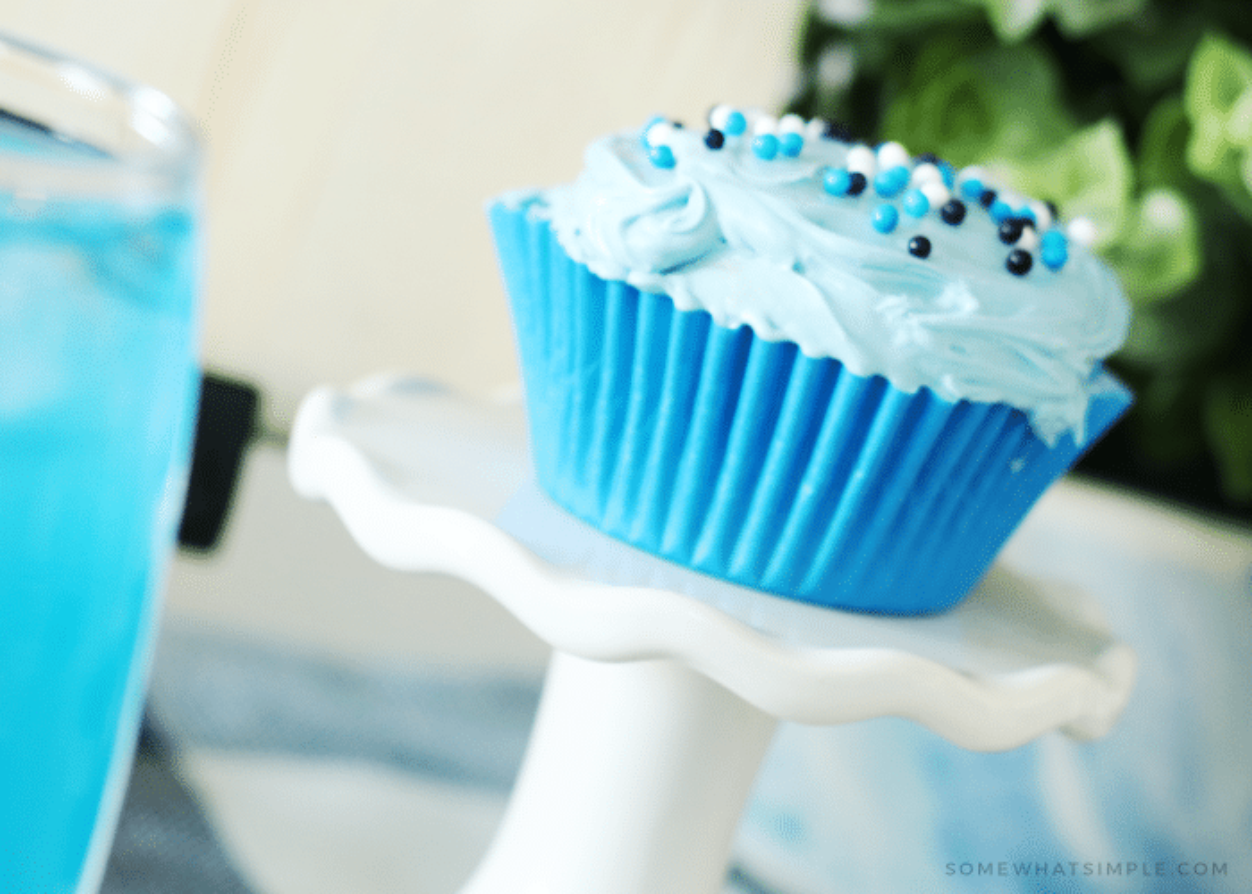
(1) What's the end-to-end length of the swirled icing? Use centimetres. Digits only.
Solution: 6.6
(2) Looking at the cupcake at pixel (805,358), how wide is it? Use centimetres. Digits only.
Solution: 6.8
